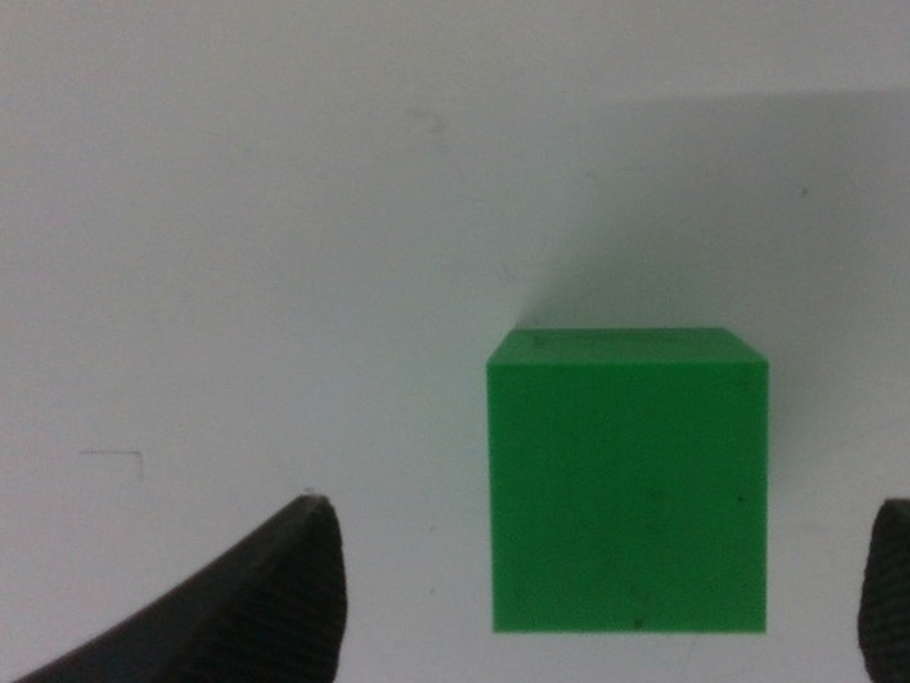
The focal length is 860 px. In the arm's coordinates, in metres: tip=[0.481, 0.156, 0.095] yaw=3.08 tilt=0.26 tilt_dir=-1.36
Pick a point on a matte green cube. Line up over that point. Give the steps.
Matte green cube: at (626, 406)
Going straight down, the gripper lands at: (605, 500)
Gap right in the picture ≈ 0.004 m
Gap up in the picture ≈ 0.016 m
Picture right, in the arm's axes = (cos(yaw), sin(yaw)) = (cos(3.08), sin(3.08)) = (-0.998, 0.062)
Picture up, in the arm's axes = (-sin(yaw), cos(yaw)) = (-0.062, -0.998)
Move = gap right × picture right + gap up × picture up = 0.004 × (-0.998, 0.062) + 0.016 × (-0.062, -0.998) = (-0.005, -0.016) m
Goal = tip + move = (0.481, 0.156) + (-0.005, -0.016) = (0.476, 0.140) m
Distance to move = √((-0.005)² + (-0.016)²) = 0.017 m
Already lined up (within 0.02 m)? 0.017 < 0.02, so yes
